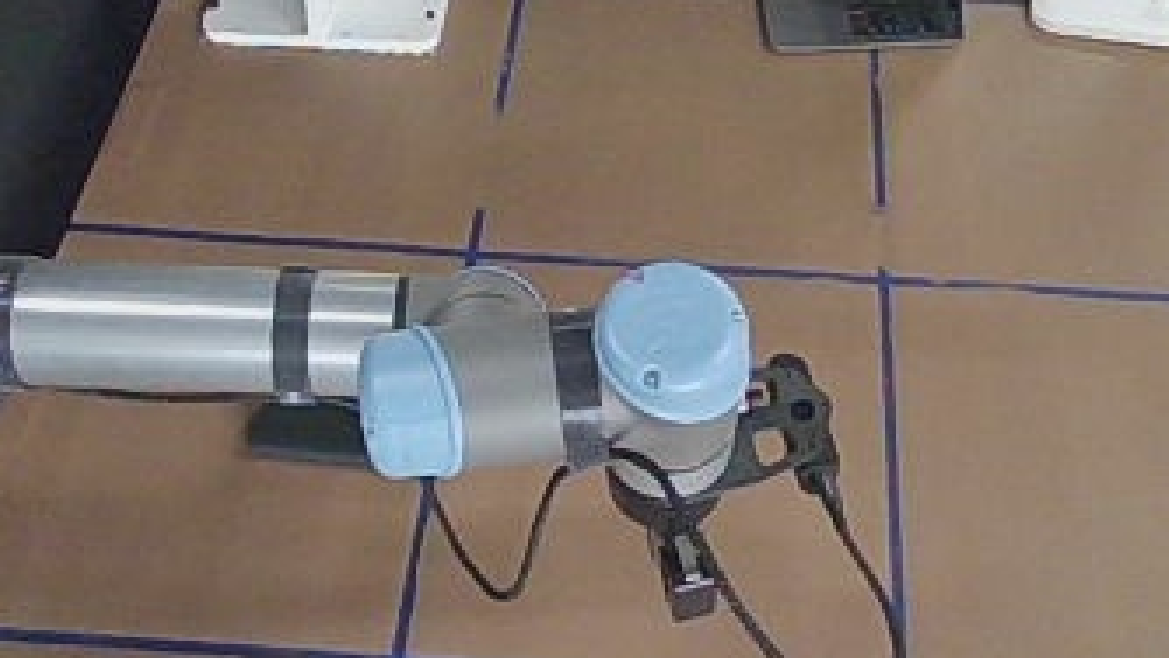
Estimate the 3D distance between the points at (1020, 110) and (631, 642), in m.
0.712
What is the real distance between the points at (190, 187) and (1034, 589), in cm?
88.8
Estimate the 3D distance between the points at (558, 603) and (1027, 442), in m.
0.436
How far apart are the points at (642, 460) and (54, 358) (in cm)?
33.8
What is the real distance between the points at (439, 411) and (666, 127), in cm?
77.3
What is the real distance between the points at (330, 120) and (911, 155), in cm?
60.5
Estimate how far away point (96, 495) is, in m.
1.112
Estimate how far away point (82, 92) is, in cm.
148.7
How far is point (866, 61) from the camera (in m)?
1.407
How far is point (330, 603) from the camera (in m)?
1.053
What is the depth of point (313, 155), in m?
1.332
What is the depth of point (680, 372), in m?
0.606
